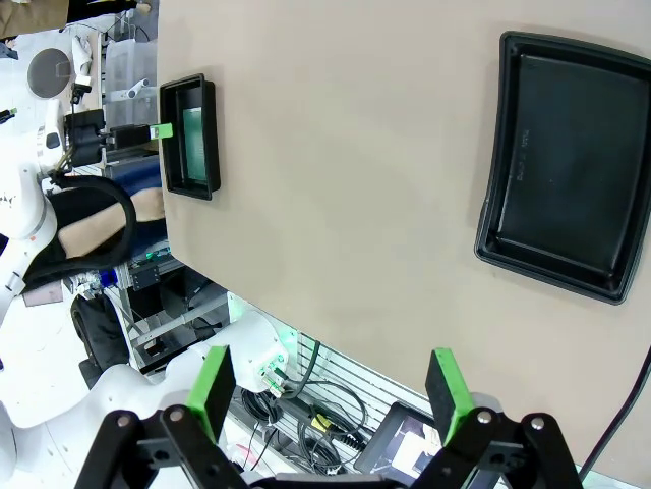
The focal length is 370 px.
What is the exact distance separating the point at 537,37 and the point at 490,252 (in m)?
0.179

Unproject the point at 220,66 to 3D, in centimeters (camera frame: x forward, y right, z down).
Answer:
(46.4, -15.1, -27.2)

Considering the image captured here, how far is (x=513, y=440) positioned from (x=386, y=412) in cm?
63.7

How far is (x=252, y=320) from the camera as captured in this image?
804 millimetres

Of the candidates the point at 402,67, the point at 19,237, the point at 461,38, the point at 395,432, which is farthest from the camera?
the point at 395,432

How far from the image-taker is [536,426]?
0.298ft

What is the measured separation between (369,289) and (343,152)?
15.9 cm

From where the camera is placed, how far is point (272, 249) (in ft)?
1.676

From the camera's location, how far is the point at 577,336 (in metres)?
0.276

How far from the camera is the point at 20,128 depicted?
194.8 centimetres

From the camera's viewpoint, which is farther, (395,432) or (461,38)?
(395,432)

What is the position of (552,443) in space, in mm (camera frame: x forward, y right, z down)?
(82, 68, 56)

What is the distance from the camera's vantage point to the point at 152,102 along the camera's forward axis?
1545mm

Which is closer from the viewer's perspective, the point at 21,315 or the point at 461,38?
the point at 461,38

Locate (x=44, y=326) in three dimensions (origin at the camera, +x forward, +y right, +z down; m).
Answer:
(2.197, -2.182, 0.558)

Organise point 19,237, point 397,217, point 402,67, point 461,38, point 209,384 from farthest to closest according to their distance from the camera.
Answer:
point 19,237 > point 397,217 > point 402,67 > point 461,38 > point 209,384

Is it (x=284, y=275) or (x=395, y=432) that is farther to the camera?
(x=395, y=432)

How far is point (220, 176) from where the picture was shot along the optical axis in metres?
0.538

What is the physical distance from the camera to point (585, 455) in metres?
0.287

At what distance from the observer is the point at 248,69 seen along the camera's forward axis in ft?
1.417

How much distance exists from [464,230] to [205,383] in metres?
0.279

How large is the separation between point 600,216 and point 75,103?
659 millimetres

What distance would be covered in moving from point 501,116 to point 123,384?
0.703 metres
